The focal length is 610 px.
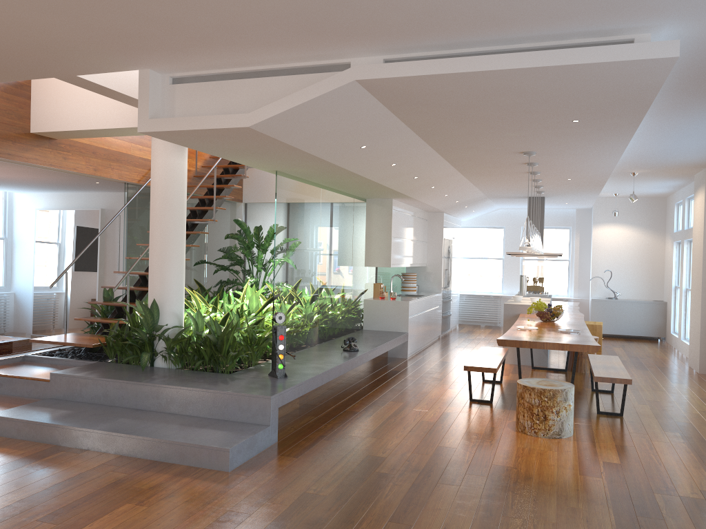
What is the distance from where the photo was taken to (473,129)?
5166mm

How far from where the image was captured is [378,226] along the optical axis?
8.78 metres

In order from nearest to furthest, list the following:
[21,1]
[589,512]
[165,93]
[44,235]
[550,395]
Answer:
1. [21,1]
2. [589,512]
3. [165,93]
4. [550,395]
5. [44,235]

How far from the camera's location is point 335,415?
17.9 ft

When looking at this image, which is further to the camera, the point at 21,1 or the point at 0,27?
the point at 0,27

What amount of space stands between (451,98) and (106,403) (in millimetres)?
3635

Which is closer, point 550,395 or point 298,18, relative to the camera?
point 298,18

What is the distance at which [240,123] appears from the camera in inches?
159

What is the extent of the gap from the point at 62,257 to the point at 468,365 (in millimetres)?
7078

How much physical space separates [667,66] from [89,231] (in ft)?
28.5

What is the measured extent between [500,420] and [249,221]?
6012 millimetres

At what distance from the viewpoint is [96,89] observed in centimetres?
488

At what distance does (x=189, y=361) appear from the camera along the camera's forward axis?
6.06 metres

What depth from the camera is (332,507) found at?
3.47 meters

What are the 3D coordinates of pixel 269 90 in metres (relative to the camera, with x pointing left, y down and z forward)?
(0.57, -1.18, 4.13)

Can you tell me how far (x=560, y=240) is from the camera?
12943mm

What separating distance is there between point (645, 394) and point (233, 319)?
4.54 metres

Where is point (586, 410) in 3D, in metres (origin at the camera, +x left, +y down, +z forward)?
(-2.24, 1.41, 5.88)

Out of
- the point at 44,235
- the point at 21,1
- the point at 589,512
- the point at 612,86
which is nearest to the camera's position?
the point at 21,1

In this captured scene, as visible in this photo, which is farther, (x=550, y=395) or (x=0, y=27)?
(x=550, y=395)

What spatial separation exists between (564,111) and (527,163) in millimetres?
2418

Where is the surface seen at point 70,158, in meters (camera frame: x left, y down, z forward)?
(3.03, -1.14, 6.57)

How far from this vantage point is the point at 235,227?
33.3ft
